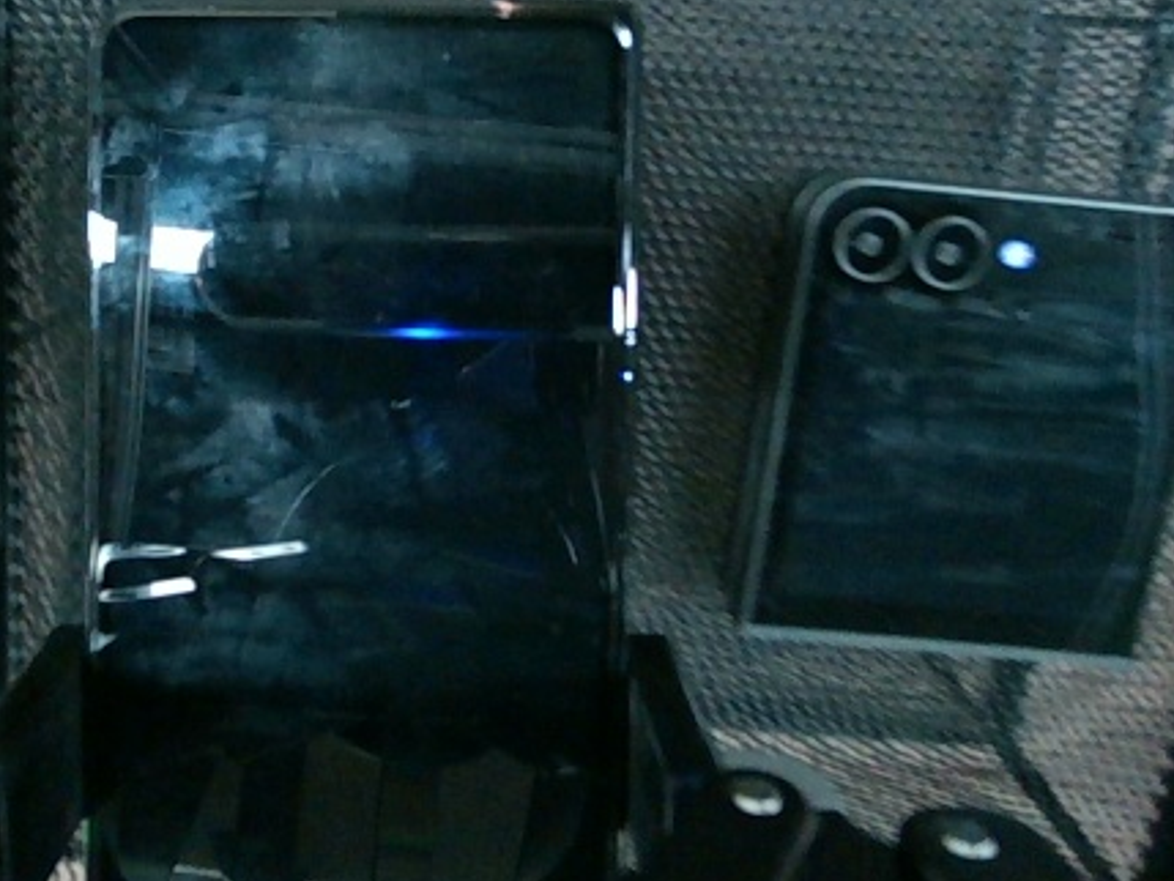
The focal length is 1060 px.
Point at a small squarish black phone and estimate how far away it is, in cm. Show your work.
Pixel: (975, 409)
Endpoints: (957, 648), (1004, 193)
Span in the image = sqrt((1004 - 957)^2 + (648 - 193)^2) = 457 px
True span: about 8.0 cm
Depth = focal length * true span / span in the image = 1060 * 8.0 / 457 = 18.6 cm
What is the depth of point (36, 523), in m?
0.206
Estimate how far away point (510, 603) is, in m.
0.145
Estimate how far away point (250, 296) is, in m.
0.143
